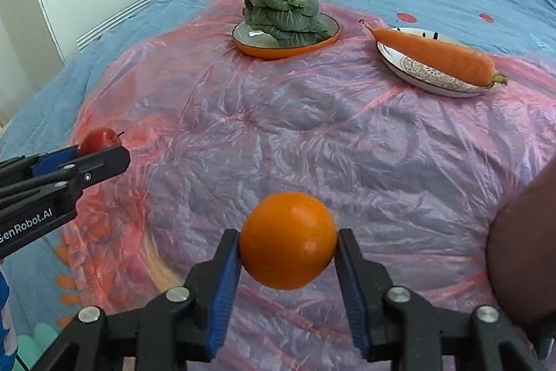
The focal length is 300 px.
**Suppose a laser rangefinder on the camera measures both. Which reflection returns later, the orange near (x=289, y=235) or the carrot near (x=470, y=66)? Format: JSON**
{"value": "the carrot"}

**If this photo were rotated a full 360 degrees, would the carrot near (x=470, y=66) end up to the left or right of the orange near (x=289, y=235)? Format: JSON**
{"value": "right"}

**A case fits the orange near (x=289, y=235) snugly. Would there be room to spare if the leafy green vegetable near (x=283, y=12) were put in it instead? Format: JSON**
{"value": "no"}

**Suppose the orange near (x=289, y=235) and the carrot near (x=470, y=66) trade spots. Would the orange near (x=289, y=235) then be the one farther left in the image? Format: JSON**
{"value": "no"}

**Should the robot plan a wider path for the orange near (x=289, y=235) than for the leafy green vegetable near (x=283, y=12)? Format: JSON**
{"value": "no"}

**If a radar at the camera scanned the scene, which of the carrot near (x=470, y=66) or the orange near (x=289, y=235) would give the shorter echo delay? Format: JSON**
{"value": "the orange"}

